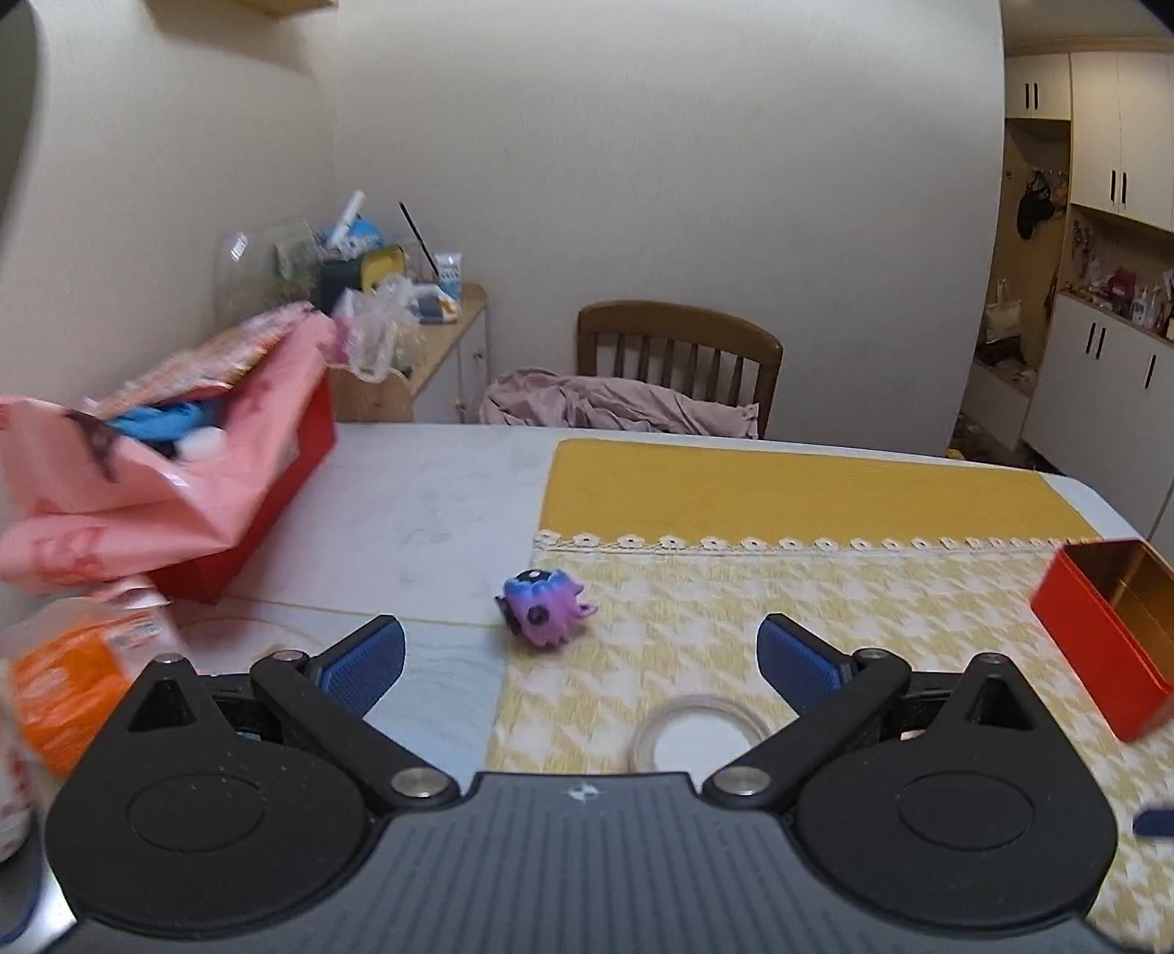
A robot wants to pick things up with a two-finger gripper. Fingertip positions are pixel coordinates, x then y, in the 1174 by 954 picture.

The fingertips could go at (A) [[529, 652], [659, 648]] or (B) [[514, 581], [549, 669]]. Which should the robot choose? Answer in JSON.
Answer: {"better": "B", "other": "slips"}

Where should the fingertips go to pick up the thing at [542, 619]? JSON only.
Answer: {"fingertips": [[486, 601], [605, 634]]}

